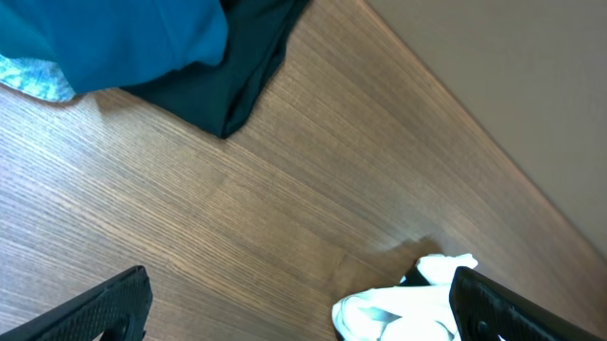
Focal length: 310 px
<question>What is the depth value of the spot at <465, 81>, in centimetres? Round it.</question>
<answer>roughly 42 centimetres</answer>
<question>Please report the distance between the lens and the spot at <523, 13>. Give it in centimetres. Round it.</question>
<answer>roughly 31 centimetres</answer>
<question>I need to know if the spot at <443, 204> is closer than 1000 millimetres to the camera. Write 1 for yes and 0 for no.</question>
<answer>1</answer>
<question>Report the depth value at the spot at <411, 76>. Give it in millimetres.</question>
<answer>roughly 422 millimetres</answer>
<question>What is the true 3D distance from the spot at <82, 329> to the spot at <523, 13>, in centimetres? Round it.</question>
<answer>roughly 40 centimetres</answer>
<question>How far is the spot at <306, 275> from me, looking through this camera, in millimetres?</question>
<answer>roughly 337 millimetres</answer>
